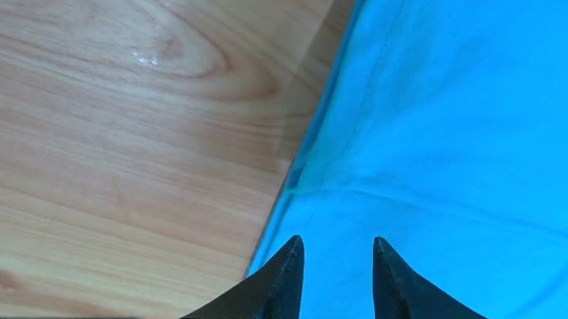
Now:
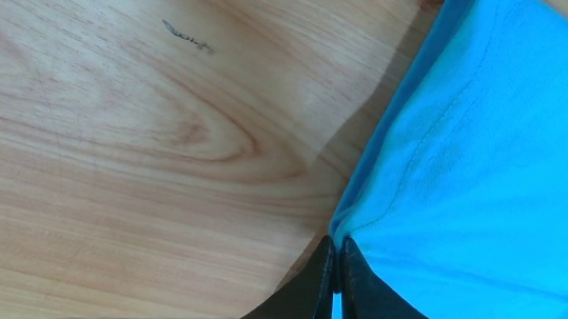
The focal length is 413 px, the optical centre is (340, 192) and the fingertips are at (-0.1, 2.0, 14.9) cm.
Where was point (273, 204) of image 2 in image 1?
[250, 124]
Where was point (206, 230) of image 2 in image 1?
[190, 151]
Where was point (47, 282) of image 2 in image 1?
[51, 206]
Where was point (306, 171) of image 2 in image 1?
[280, 88]
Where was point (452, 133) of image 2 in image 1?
[413, 30]
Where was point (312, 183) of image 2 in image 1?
[287, 102]
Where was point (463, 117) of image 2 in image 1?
[420, 12]
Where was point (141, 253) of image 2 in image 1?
[133, 176]
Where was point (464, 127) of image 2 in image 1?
[423, 25]
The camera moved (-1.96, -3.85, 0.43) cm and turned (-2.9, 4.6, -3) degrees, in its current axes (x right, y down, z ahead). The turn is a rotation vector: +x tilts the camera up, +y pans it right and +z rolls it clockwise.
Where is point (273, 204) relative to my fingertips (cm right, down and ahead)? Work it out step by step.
In image 1: (250, 124)
Lens distortion: small
With the camera's turn undone = (250, 124) rotated by (2.9, -4.6, 3) degrees = (218, 95)
Shift in y = 95 − 204 = -109 px
Pixels from centre = 95 − 192 = -97 px
Depth = (focal length × move down − pixels from centre × move ahead) ÷ shift = (413 × (-3.85) − (-97) × 0.43) ÷ (-109) = (-1590.05 − (-41.71)) ÷ (-109) = -1548.34 ÷ (-109) = 14.2 cm
Right of the camera = (x − centre x) × depth ÷ focal length = (273 − 340) × 14.2 ÷ 413 = -2.3 cm
Down from the camera = (y − centre y) × depth ÷ focal length = (204 − 192) × 14.2 ÷ 413 = 0.4 cm
From the fingertips = (right, down, depth) − fingertips = (-2.3, 0.4, 14.2) − (-0.1, 2.0, 14.9) = (-2.2, -1.6, -0.7) cm
Between the fingers? maybe
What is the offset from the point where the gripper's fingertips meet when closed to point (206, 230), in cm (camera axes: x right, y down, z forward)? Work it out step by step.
In image 1: (190, 151)
Lens distortion: small
With the camera's turn undone = (190, 151) rotated by (2.9, -4.6, 3) degrees = (153, 119)
Shift in y = 119 − 230 = -111 px
Pixels from centre = 119 − 192 = -73 px
Depth = (focal length × move down − pixels from centre × move ahead) ÷ shift = (413 × (-3.85) − (-73) × 0.43) ÷ (-111) = (-1590.05 − (-31.39)) ÷ (-111) = -1558.66 ÷ (-111) = 14.0 cm
Right of the camera = (x − centre x) × depth ÷ focal length = (206 − 340) × 14.0 ÷ 413 = -4.5 cm
Down from the camera = (y − centre y) × depth ÷ focal length = (230 − 192) × 14.0 ÷ 413 = 1.3 cm
From the fingertips = (right, down, depth) − fingertips = (-4.5, 1.3, 14.0) − (-0.1, 2.0, 14.9) = (-4.4, -0.7, -0.9) cm
Between the fingers? maybe
